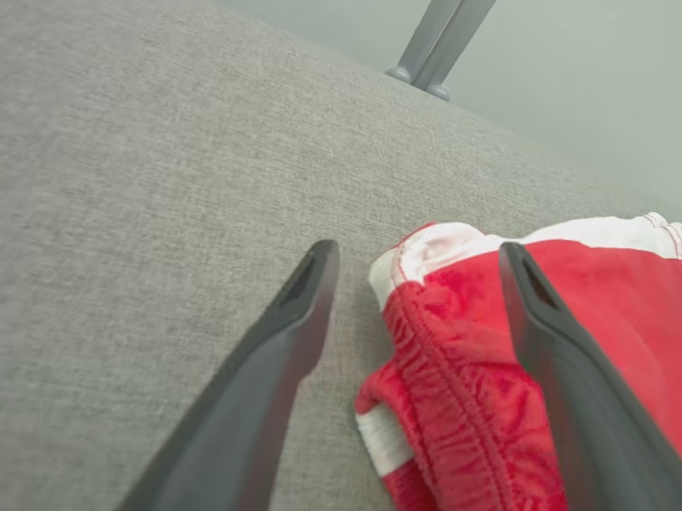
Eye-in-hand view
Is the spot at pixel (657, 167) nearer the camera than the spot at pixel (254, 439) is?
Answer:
no
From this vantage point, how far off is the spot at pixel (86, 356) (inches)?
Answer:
4.6in
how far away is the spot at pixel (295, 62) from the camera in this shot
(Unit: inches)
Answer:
9.5in
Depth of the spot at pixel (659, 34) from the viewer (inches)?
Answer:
19.2in
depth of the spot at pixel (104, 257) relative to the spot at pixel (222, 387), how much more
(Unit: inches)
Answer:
2.5in
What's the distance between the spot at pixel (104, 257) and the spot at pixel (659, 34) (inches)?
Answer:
27.6in
